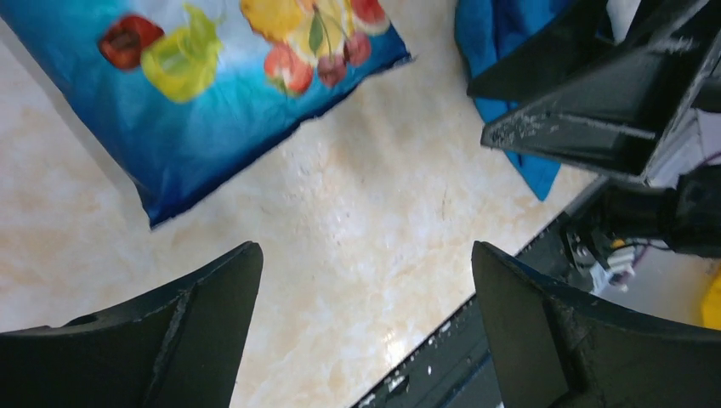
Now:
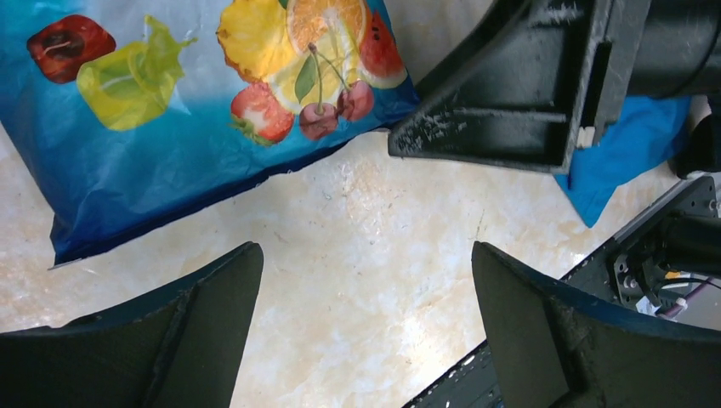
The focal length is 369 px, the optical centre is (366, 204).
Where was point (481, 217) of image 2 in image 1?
[445, 191]
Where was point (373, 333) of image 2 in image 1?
[355, 301]
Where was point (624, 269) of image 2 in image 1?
[576, 239]
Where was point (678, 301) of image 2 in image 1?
[627, 269]
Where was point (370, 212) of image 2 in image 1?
[345, 185]
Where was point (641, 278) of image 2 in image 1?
[592, 246]
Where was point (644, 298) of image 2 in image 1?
[598, 265]
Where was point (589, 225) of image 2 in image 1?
[541, 199]
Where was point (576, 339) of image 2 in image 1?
on the gripper
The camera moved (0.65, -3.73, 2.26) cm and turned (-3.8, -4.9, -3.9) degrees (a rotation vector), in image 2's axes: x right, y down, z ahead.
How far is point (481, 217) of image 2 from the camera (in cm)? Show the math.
Same point in image 1: (445, 191)
Lens distortion: small
Corrected for the turn = (445, 191) rotated by (3.8, 4.9, 3.9) degrees = (481, 172)
Shift in y = 172 - 217 = -45 px
Pixels from centre = 172 - 204 = -32 px
Depth = (focal length * move down - pixels from centre * move ahead) / shift = (369 * (-3.73) - (-32) * 2.26) / (-45) = (-1376.37 - (-72.32)) / (-45) = -1304.05 / (-45) = 29.0 cm
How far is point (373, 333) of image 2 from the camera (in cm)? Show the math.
Same point in image 1: (355, 301)
Lens distortion: small
Corrected for the turn = (355, 301) rotated by (3.8, 4.9, 3.9) degrees = (381, 275)
Shift in y = 275 - 333 = -58 px
Pixels from centre = 275 - 204 = 71 px
Depth = (focal length * move down - pixels from centre * move ahead) / shift = (369 * (-3.73) - 71 * 2.26) / (-58) = (-1376.37 - 160.46) / (-58) = -1536.83 / (-58) = 26.5 cm
